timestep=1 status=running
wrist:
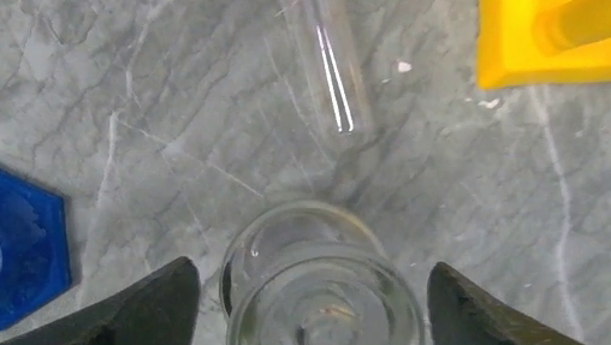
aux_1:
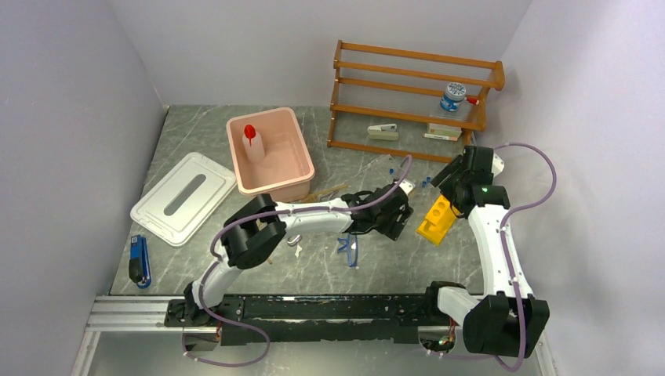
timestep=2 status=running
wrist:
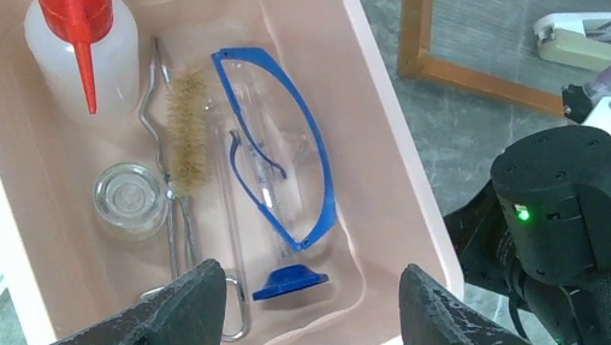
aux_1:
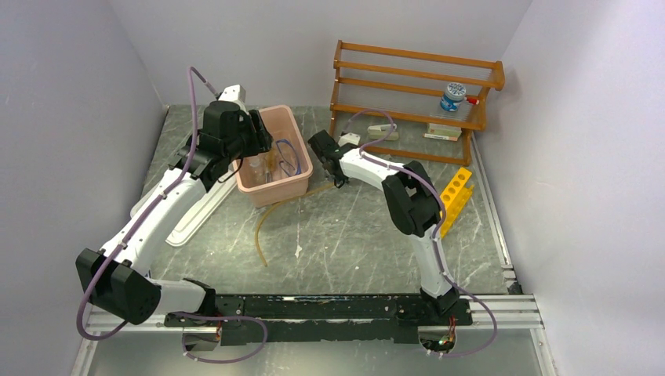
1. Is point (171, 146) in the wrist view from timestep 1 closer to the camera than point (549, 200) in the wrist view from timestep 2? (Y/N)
Y
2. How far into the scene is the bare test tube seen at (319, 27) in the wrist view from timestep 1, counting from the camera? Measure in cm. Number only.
18.2
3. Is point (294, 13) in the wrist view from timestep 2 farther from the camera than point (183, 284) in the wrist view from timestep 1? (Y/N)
Y
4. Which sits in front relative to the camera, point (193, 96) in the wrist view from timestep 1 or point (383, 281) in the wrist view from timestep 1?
point (383, 281) in the wrist view from timestep 1
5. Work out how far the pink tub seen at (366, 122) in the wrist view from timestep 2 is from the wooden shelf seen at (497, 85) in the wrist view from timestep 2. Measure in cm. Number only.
21.7
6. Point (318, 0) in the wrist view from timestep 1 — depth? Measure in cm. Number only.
18.2
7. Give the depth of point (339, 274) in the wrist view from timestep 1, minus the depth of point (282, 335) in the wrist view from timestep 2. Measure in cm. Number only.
-27.6
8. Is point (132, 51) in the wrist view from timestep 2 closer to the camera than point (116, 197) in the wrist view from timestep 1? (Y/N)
N
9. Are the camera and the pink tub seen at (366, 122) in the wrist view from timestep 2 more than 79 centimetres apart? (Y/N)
N
